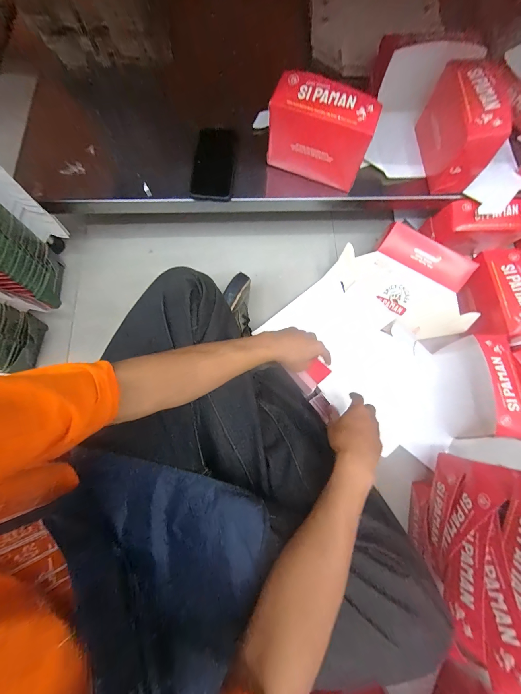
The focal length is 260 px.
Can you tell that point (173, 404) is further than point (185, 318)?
No

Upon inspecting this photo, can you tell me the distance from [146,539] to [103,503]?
0.220ft

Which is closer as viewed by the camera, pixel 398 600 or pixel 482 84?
pixel 398 600

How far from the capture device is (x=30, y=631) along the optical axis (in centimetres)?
19.1

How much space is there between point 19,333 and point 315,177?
2.153 ft

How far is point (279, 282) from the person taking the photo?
0.60 meters

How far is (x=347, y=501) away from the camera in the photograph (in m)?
0.31

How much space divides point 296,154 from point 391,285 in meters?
0.31

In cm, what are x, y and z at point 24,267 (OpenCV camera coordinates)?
(-46.0, -15.5, 51.1)

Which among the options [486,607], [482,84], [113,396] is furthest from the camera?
[482,84]

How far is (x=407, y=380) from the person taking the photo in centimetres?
55.4

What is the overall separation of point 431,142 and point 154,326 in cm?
63.6

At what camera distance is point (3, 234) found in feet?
1.54

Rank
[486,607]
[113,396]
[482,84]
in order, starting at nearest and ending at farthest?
[113,396] → [486,607] → [482,84]

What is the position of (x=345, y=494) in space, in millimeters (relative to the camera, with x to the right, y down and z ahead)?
(102, 178, 316)

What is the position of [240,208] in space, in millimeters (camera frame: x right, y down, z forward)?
(-40, -277, 525)

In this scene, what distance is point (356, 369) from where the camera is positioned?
1.853 feet

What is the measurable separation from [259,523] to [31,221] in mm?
665

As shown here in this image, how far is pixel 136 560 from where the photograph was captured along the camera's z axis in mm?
300

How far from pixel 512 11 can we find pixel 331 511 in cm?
107.4

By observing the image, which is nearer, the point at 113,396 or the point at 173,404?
the point at 113,396

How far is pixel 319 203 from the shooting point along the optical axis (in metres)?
0.53

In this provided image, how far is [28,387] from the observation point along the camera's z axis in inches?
8.47
